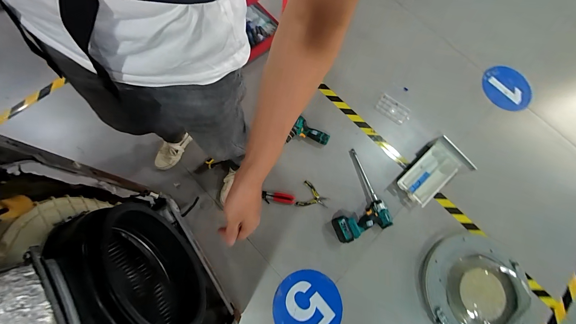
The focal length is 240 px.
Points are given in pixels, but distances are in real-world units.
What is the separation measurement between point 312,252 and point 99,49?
37.32 inches

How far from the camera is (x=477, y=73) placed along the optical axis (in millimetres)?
1334

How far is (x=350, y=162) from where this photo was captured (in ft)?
3.91

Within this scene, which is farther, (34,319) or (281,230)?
(281,230)

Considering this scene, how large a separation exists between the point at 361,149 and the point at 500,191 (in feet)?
2.19

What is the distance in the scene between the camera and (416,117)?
1.27 m

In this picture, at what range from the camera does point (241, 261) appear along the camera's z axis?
3.310 ft

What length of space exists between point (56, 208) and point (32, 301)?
0.27 meters

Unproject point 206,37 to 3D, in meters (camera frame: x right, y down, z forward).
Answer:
(-0.104, -0.160, 0.314)

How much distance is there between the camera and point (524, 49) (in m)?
1.31

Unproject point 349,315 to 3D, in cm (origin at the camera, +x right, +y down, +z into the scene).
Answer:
(22.7, 56.8, 90.6)

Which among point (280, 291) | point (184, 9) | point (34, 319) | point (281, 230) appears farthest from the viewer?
point (281, 230)

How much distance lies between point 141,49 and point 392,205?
109.5cm

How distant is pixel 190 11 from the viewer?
0.28m

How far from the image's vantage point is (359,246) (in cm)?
102.5

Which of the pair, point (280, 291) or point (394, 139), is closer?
point (280, 291)

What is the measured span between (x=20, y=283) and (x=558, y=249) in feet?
4.80

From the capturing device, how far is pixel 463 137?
4.080ft

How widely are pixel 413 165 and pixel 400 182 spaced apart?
123 mm

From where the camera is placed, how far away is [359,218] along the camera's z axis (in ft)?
3.52

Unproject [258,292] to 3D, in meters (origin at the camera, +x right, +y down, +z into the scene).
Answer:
(-0.114, 0.508, 0.951)

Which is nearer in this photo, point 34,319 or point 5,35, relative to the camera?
point 34,319

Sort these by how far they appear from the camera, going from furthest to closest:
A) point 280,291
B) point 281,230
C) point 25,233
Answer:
point 281,230, point 280,291, point 25,233
